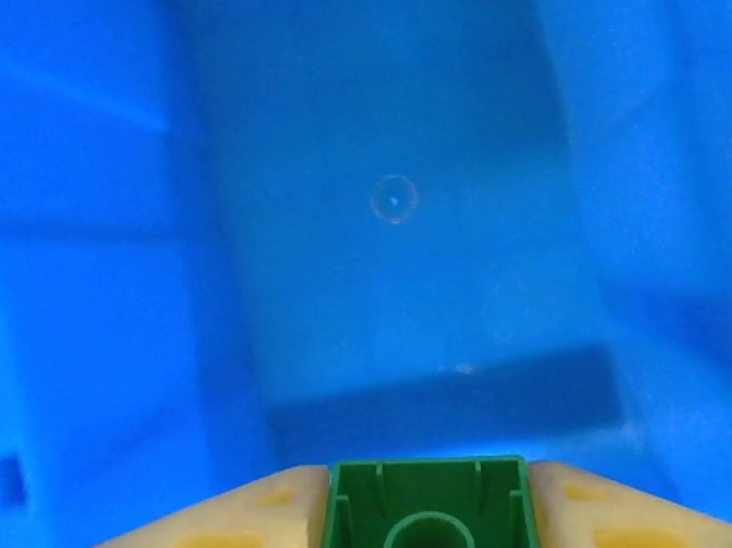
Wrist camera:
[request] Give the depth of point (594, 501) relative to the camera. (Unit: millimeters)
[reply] Close to 74mm.
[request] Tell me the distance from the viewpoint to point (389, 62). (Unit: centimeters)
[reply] About 21.0cm.
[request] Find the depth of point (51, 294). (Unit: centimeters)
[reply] The camera is 14.0cm from point (51, 294).
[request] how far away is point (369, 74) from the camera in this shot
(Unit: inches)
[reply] The camera is 8.3in from point (369, 74).
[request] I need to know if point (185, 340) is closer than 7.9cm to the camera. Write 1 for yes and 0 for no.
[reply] 0
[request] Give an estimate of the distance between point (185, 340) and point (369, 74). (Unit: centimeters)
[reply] Looks like 10.9cm.
